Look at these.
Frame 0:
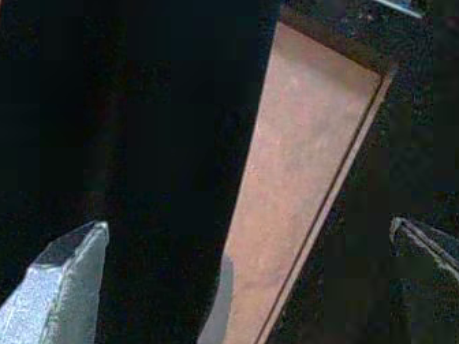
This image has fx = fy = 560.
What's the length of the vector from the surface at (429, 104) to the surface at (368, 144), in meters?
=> It's about 0.069 m.
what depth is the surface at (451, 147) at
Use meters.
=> That's 0.488 m.
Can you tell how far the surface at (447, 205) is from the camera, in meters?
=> Looks like 0.497 m.
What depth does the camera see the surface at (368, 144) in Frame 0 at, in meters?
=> Somewhere near 0.543 m.
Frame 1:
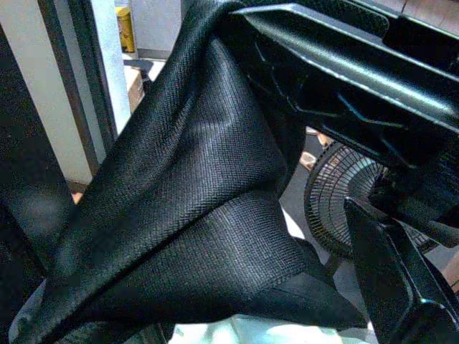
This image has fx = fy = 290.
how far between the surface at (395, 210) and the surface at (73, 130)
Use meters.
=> Roughly 0.928 m in a straight line.
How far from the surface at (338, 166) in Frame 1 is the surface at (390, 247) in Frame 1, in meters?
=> My estimate is 0.505 m.
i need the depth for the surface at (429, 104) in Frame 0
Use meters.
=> Roughly 0.496 m from the viewpoint.
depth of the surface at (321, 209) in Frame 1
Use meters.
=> 0.585 m or so.
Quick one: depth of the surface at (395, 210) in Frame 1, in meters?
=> About 0.089 m.
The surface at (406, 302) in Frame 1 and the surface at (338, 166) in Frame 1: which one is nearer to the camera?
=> That would be the surface at (406, 302) in Frame 1.
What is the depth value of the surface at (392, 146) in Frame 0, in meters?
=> The camera is 0.522 m from the surface at (392, 146) in Frame 0.
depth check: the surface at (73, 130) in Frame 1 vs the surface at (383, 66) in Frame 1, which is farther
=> The more distant is the surface at (73, 130) in Frame 1.
